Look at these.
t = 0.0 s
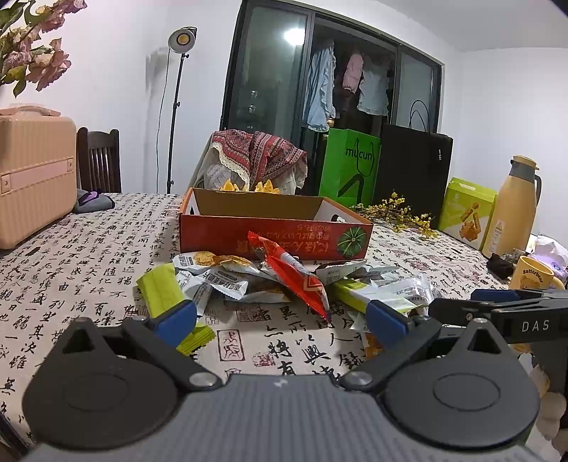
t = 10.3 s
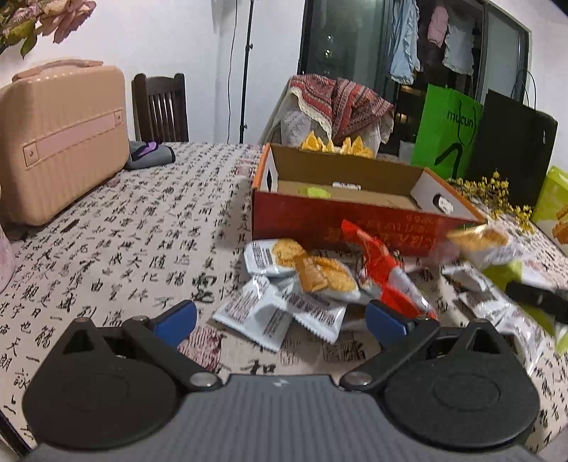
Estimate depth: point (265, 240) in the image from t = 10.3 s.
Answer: Somewhere near 30.7 centimeters.
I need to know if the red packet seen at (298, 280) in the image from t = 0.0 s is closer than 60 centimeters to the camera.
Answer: yes
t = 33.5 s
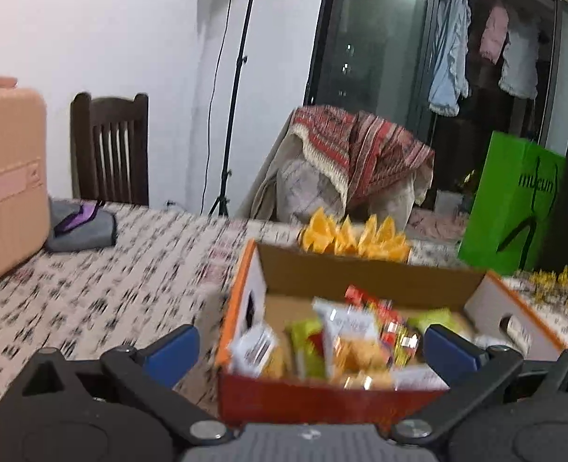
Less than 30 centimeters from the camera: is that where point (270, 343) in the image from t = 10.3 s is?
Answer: yes
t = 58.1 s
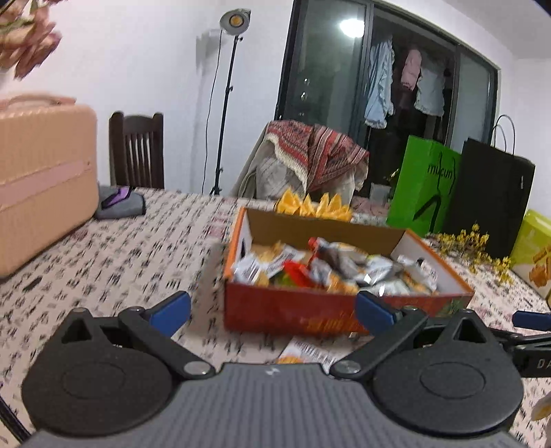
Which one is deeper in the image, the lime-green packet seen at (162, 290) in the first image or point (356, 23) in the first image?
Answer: Point (356, 23) in the first image is the farther one.
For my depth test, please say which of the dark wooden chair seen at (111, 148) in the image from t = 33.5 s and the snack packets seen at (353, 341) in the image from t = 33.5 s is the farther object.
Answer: The dark wooden chair is deeper.
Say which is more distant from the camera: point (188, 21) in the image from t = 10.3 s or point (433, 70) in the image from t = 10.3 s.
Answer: Point (433, 70) in the image from t = 10.3 s is further.
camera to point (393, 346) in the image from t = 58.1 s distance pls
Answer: I'd say 6.7 centimeters.
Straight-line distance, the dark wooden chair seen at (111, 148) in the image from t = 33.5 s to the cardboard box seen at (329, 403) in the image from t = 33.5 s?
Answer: I get 95.2 centimeters.
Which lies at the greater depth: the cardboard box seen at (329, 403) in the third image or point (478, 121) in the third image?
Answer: It's point (478, 121) in the third image.
